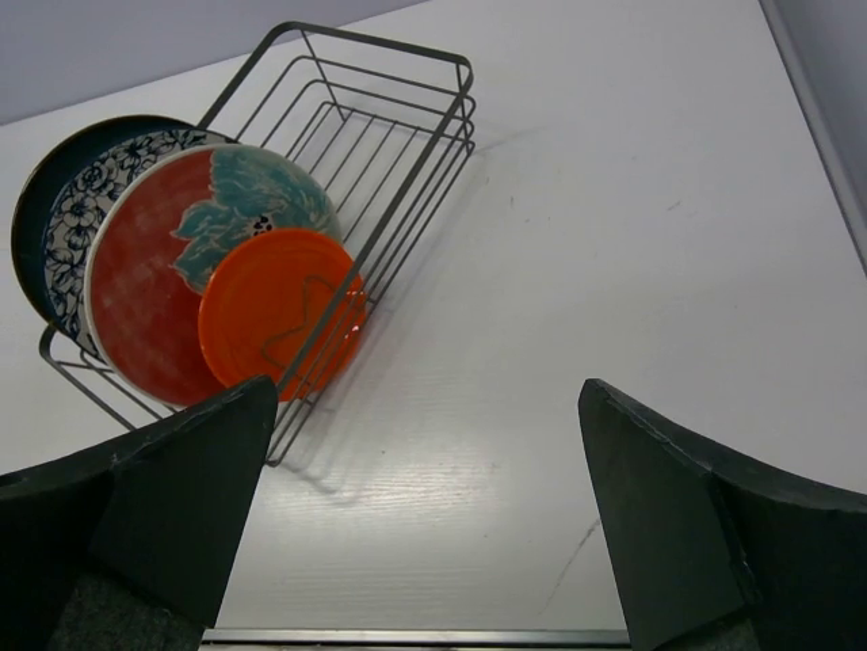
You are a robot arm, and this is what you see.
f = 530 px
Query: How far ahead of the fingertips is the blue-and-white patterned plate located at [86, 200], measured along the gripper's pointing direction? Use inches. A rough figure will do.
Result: 9
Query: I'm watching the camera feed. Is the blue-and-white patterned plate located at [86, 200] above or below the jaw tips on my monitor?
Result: above
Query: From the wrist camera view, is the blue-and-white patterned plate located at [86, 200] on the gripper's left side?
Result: yes
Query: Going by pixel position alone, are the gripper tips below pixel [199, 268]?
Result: yes
